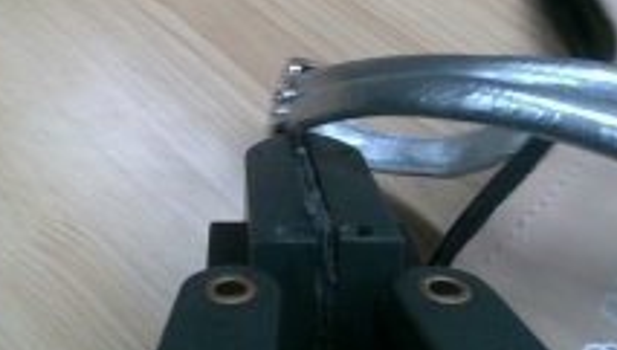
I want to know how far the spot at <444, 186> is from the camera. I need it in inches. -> 5.8 inches.
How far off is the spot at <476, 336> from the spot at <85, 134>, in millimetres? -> 112 millimetres.
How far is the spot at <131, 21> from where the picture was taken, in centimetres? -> 16.7 centimetres.
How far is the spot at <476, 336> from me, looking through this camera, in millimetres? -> 65 millimetres.
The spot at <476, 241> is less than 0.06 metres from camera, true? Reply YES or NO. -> NO.
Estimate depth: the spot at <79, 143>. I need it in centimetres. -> 14.7 centimetres.
